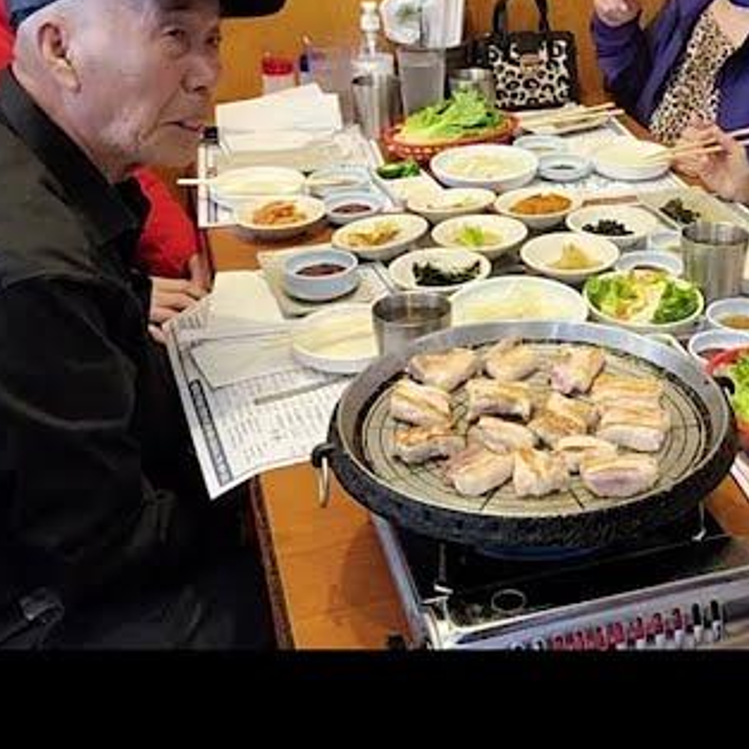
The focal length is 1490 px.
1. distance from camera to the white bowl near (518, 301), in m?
1.75 metres
